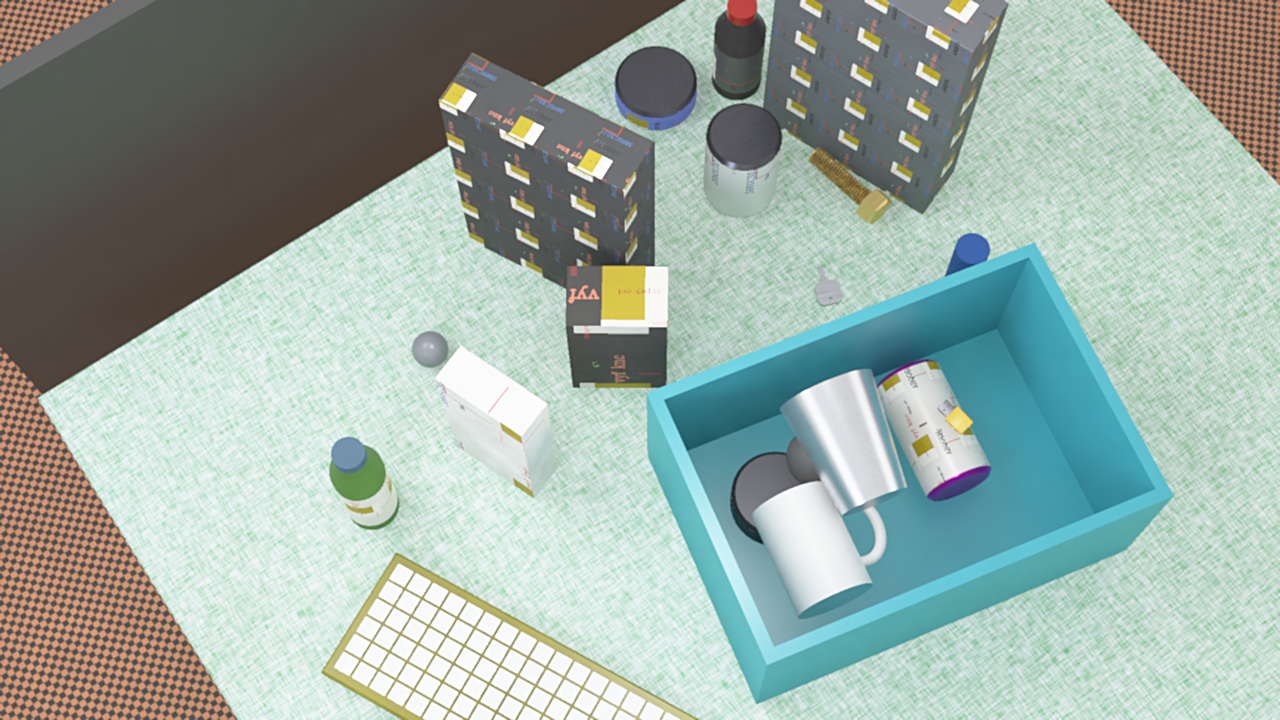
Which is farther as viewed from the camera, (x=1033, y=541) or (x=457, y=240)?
(x=457, y=240)

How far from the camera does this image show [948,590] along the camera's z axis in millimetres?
1517

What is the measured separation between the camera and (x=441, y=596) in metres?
1.671

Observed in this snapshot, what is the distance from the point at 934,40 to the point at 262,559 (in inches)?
30.73

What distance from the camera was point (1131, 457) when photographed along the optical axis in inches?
61.83

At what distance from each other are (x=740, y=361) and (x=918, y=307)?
0.174 meters

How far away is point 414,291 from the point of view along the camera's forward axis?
71.06 inches

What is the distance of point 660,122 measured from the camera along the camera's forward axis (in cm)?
185.0

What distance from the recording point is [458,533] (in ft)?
5.615

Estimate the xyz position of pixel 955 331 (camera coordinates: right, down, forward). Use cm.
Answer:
(30.3, -2.7, 173.6)

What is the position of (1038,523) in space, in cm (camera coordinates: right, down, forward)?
(37.7, 15.5, 170.7)

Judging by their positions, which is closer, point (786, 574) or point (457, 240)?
point (786, 574)

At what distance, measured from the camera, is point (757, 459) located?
66.79 inches

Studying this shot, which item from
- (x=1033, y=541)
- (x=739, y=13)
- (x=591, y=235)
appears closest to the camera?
(x=1033, y=541)

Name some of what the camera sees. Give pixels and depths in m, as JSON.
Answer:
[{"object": "key", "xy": [827, 290], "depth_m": 1.798}, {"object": "cup", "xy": [847, 440], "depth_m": 1.568}]

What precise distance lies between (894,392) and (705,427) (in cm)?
18.1

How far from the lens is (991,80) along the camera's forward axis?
1.889m

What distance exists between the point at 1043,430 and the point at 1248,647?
273 mm
